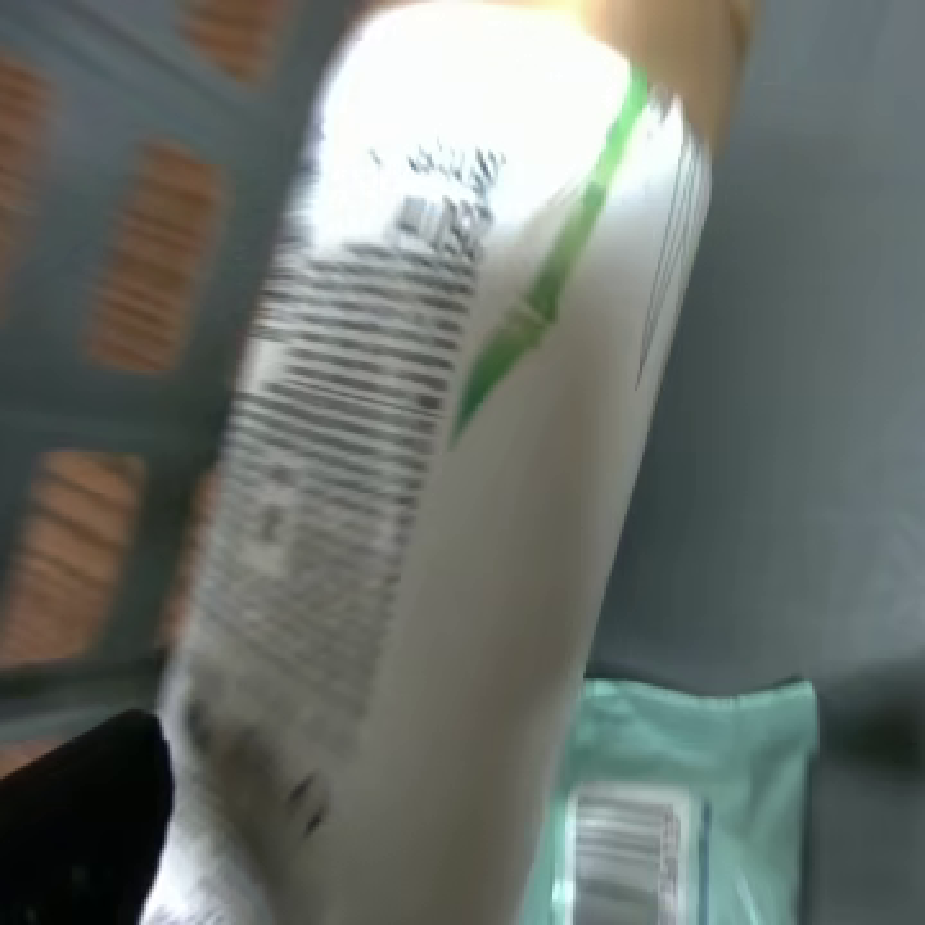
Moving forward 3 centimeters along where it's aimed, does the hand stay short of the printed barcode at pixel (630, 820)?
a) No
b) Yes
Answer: a
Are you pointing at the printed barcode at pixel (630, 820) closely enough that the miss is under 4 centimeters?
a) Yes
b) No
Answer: a
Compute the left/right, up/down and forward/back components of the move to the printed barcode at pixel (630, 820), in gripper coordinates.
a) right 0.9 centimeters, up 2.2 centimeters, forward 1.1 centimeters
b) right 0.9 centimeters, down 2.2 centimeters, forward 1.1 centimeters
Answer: b
